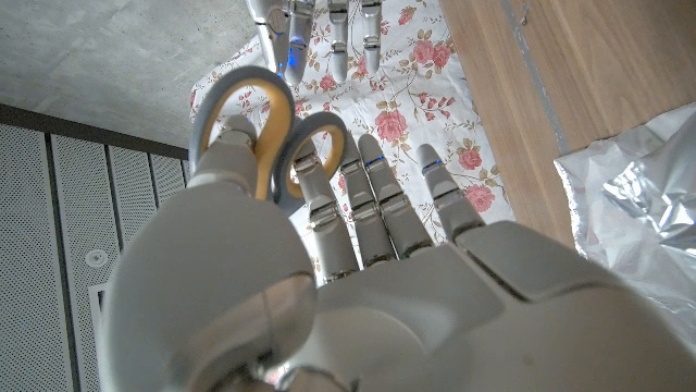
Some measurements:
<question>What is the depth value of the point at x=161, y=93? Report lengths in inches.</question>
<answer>Close to 43.9 inches.</answer>
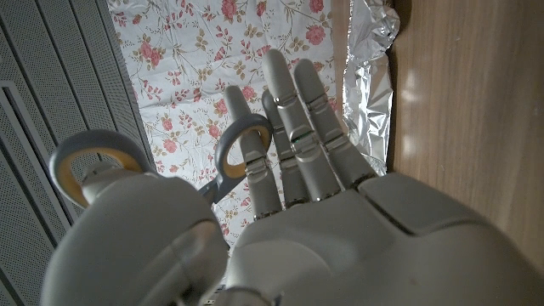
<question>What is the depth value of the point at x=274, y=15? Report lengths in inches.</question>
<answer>Close to 26.9 inches.</answer>
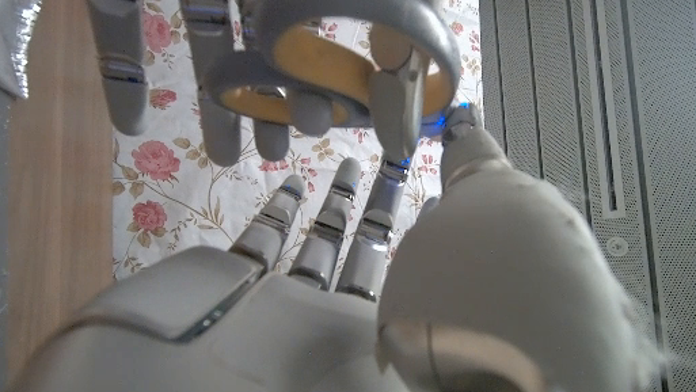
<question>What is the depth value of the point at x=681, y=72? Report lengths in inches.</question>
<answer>Close to 36.4 inches.</answer>
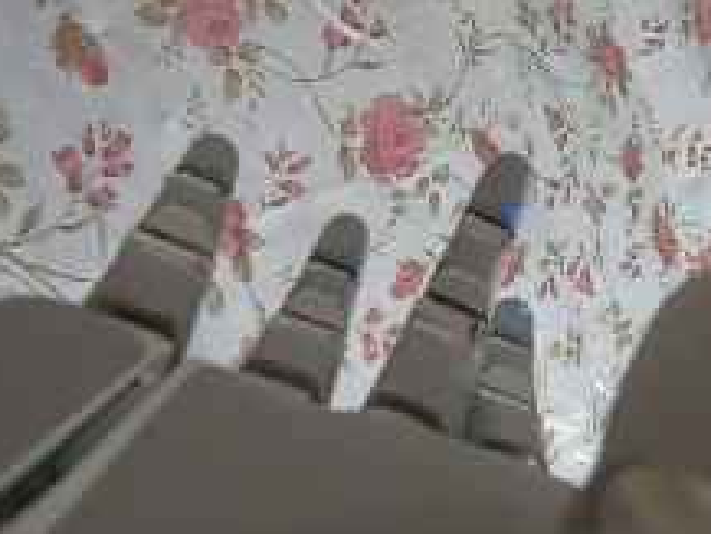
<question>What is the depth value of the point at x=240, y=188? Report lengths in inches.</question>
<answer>Close to 24.9 inches.</answer>
